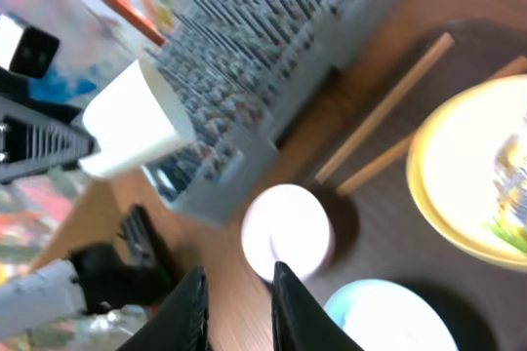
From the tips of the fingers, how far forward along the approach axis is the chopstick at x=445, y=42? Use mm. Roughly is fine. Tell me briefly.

Roughly 347 mm ahead of the tips.

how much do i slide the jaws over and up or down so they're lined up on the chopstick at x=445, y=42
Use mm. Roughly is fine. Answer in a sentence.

That's 258 mm right and 59 mm up.

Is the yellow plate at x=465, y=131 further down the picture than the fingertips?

No.

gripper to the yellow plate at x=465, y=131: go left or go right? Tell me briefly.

Right, judging by the image.

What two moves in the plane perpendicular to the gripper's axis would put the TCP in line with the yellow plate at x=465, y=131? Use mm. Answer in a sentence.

Shift 249 mm right and 27 mm down.

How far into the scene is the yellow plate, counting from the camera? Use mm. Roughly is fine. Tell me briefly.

339 mm, roughly.

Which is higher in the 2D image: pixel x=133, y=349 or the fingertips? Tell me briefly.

The fingertips are higher in the 2D image.

